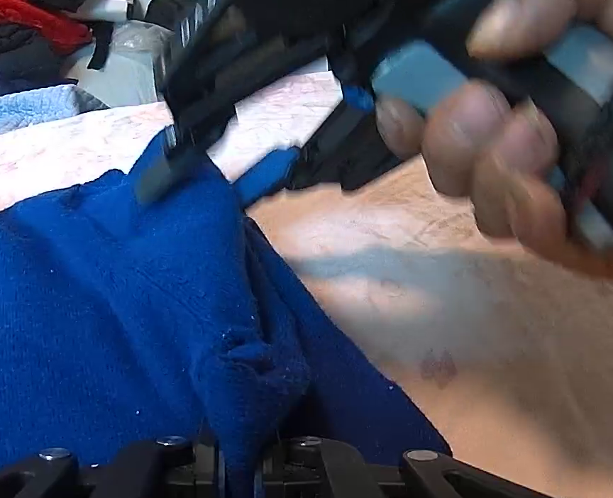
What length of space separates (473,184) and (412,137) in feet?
0.078

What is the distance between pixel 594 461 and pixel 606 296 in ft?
0.362

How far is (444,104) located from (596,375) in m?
0.141

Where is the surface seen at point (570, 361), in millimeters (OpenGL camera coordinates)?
(117, -47, -210)

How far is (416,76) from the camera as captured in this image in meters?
0.149

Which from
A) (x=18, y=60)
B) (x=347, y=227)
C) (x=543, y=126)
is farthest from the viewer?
(x=18, y=60)

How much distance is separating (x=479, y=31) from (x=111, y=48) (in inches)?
67.49

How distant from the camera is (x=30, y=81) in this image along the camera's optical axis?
4.513 ft

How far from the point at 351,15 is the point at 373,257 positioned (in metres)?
0.162

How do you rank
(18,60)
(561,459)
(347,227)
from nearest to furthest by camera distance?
(561,459), (347,227), (18,60)

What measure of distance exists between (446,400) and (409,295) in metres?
0.070

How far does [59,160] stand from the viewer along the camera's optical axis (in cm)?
46.1

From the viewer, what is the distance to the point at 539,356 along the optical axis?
21.4cm

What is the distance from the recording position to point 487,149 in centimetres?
13.4

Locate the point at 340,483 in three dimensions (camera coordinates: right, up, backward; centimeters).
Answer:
(0.6, -3.8, -8.2)

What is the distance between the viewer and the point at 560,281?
25.8 centimetres

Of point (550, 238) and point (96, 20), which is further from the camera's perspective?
point (96, 20)

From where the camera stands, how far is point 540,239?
0.426 feet

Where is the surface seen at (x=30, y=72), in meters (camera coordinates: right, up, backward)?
(-0.788, 0.533, -1.354)

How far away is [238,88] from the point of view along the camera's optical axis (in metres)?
0.165

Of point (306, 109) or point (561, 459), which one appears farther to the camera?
point (306, 109)

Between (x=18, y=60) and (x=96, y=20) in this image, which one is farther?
(x=96, y=20)

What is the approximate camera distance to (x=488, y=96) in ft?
0.430
